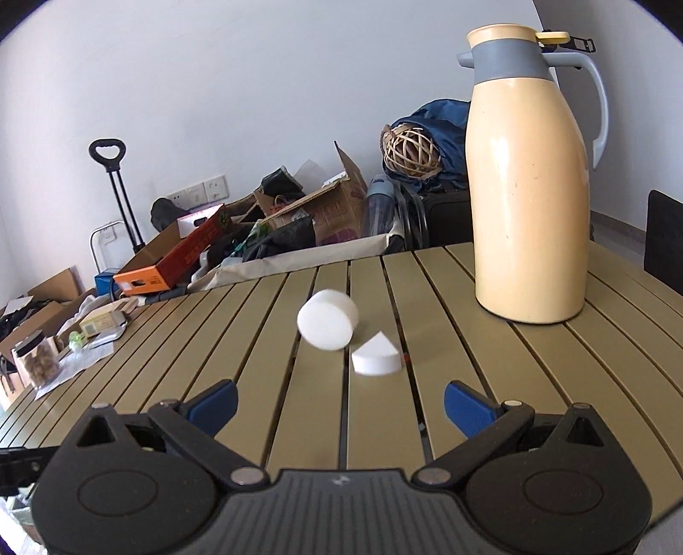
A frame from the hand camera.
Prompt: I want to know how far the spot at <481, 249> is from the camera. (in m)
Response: Somewhere near 0.32 meters.

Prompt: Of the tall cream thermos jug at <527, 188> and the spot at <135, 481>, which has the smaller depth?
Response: The spot at <135, 481> is in front.

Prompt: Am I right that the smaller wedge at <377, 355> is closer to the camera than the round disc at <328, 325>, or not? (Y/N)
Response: Y

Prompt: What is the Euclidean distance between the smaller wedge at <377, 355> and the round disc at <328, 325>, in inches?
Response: 3 inches or so.

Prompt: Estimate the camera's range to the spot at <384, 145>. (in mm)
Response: 936 millimeters, roughly.

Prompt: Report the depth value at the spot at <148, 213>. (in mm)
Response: Approximately 1103 millimeters.

